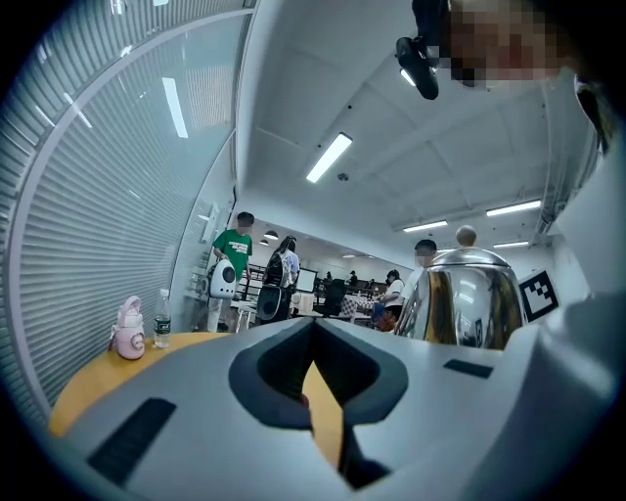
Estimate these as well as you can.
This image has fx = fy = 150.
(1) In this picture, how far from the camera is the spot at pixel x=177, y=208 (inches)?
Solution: About 30.2 inches
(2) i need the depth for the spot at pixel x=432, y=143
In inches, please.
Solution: About 74.6 inches
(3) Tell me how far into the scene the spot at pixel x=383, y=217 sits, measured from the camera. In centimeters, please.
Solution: About 496.5 centimeters
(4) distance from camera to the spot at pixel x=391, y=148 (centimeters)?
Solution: About 233.9 centimeters
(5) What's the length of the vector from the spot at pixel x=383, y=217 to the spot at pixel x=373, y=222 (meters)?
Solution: About 0.481 meters
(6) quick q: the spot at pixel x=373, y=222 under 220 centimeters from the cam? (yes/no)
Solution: No
